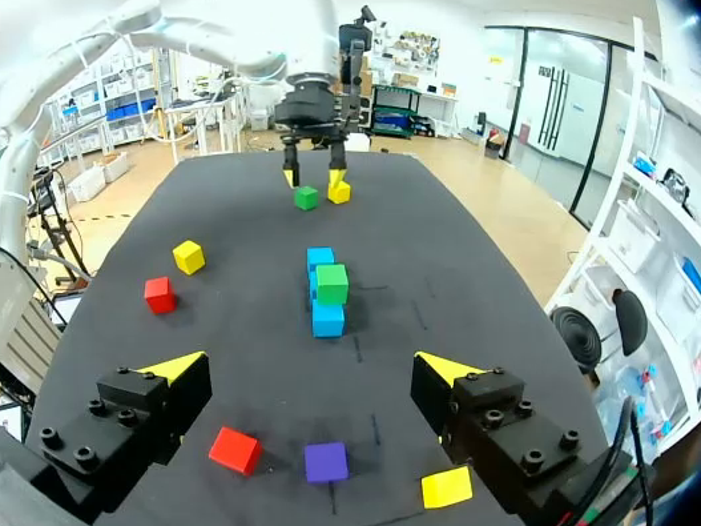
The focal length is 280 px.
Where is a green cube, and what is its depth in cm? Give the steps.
Position in the image: (331, 277)
Edges: (331, 265), (331, 304)
Span in pixels = 304 - 265 = 39 px
Actual span ≈ 3.9 cm
Distance from the camera = focal length × actual span / span in pixels = 280 × 3.9 / 39 = 28.0 cm
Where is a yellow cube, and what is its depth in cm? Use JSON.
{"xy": [189, 260], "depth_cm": 34.7}
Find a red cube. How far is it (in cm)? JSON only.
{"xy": [160, 297], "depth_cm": 28.7}
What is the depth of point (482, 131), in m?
3.861
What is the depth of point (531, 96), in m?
2.750
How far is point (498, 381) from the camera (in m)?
0.065
